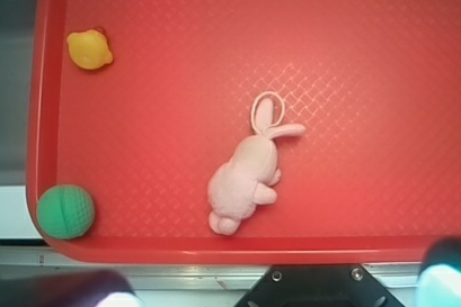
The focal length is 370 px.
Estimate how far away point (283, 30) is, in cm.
31.5
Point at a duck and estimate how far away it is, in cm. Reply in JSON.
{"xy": [90, 50], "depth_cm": 29.7}
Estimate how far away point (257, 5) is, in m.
0.32
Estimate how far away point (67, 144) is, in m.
0.30
